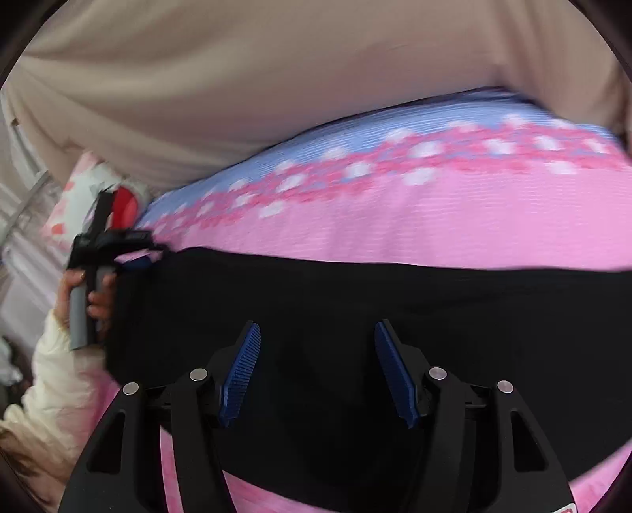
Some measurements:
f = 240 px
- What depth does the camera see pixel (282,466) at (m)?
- 0.121 m
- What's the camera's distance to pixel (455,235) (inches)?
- 7.0 in
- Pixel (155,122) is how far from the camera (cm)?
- 33.9 cm
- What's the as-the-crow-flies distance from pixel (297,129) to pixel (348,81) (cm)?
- 14.1 cm
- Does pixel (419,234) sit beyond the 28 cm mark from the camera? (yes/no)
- No
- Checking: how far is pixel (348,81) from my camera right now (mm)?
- 260 mm
